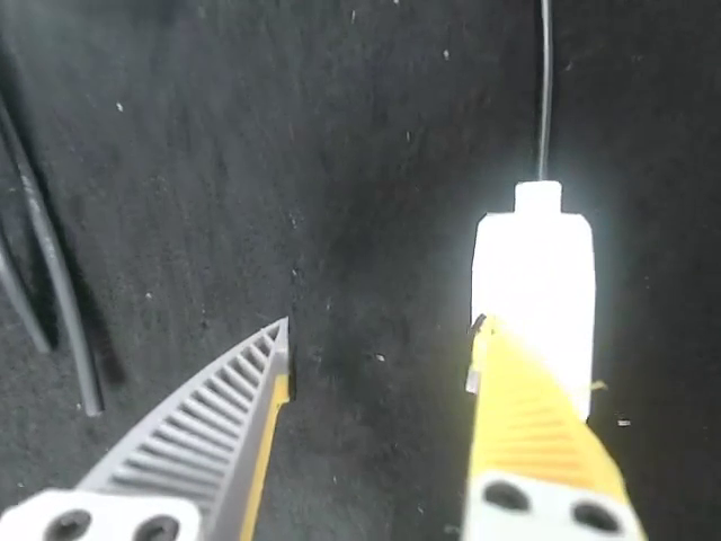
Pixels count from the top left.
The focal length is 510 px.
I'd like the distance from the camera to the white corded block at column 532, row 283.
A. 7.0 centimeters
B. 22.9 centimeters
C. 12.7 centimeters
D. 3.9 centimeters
C
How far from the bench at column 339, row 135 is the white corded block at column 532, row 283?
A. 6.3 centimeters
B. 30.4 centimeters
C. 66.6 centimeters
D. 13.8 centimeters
A
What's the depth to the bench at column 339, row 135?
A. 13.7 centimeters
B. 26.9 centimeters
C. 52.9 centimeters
A
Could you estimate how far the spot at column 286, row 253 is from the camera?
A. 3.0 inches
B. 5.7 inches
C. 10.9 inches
B
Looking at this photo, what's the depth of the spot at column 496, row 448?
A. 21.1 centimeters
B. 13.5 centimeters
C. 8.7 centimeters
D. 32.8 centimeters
C
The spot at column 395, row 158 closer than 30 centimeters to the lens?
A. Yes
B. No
A
